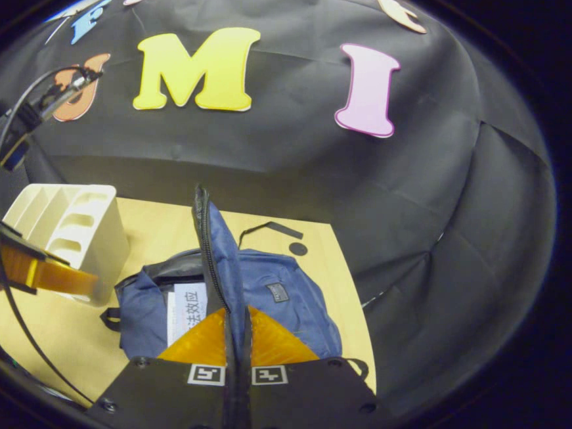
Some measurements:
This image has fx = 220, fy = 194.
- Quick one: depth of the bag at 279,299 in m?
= 0.418
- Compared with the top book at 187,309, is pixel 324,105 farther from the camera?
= Yes.
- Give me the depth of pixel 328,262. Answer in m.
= 0.621
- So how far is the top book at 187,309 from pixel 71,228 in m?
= 0.316
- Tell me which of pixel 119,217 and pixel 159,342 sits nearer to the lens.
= pixel 159,342
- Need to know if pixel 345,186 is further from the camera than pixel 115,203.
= Yes.
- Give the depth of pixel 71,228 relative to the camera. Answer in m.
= 0.273
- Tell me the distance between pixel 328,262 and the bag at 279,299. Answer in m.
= 0.248
